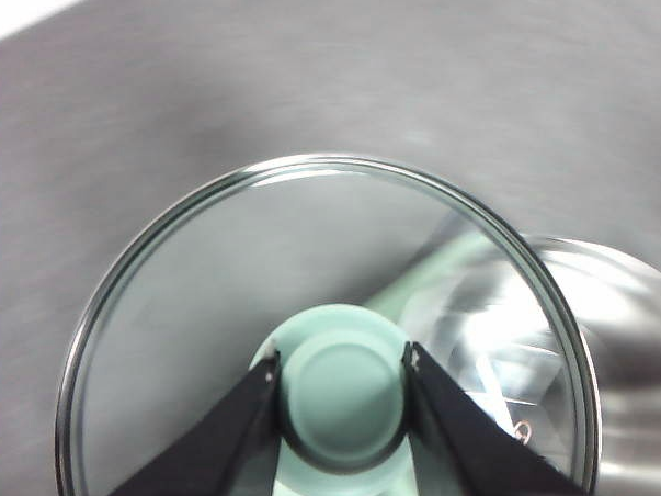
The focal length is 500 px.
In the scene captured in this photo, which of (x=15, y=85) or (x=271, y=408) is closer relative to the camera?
(x=271, y=408)

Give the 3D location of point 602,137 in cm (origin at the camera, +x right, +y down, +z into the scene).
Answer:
(23.5, -9.6, 42.7)

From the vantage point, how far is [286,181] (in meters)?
0.16

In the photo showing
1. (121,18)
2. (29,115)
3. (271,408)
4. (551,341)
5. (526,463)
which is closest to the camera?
(526,463)

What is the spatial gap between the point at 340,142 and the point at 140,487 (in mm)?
368

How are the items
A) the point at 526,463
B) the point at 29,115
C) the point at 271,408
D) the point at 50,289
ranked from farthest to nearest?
the point at 29,115
the point at 50,289
the point at 271,408
the point at 526,463

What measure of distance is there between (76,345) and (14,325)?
0.863ft

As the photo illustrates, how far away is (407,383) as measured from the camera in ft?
0.36

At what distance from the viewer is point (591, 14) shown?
46.8 cm

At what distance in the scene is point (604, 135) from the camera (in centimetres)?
42.7

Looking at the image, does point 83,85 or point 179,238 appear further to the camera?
point 83,85

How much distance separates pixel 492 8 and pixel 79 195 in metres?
0.40

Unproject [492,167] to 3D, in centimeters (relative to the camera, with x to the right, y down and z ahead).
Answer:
(13.6, -6.8, 41.4)

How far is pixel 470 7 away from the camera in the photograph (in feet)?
1.53

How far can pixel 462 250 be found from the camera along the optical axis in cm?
16.0

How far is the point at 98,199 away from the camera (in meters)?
0.39

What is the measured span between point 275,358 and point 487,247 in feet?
0.27

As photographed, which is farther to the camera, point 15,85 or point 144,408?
point 15,85

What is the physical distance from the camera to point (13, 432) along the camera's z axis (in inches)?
13.31

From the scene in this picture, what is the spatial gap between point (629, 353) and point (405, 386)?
303 millimetres

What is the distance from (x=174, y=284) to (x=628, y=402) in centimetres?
32.1

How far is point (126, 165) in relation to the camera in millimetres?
402

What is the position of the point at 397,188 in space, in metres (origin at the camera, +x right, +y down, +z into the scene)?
(0.022, -0.020, 0.166)
